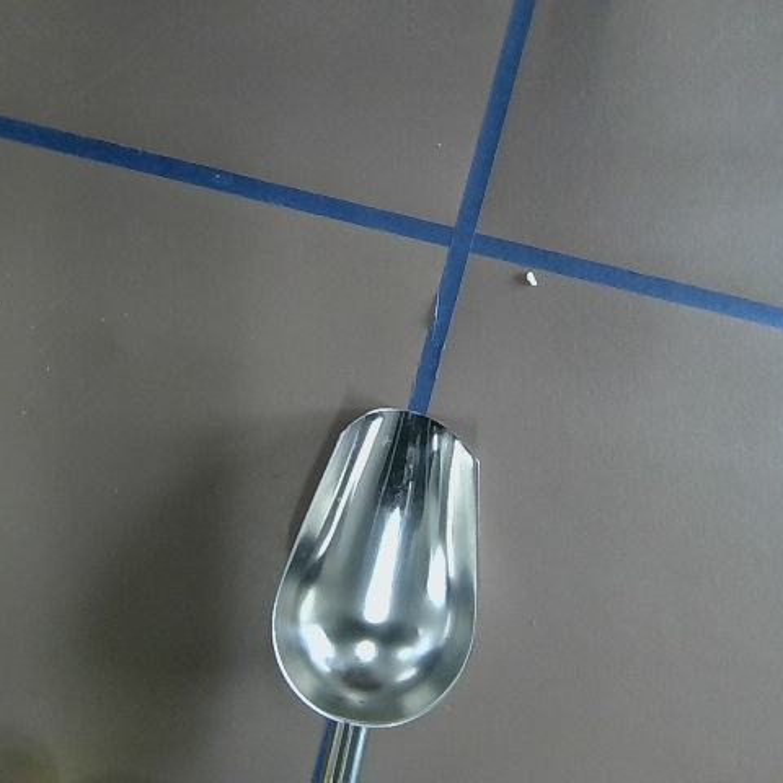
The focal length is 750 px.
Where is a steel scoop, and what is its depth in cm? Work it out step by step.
Pixel: (376, 596)
Edges: (337, 720), (443, 425)
Span in the image = √((443 − 337)² + (720 − 425)²) = 313 px
Real span ≈ 15.3 cm
Depth = focal length × real span / span in the image = 750 × 15.3 / 313 = 36.7 cm
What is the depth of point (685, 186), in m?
0.369
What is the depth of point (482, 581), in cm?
39.5
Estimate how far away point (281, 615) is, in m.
0.367
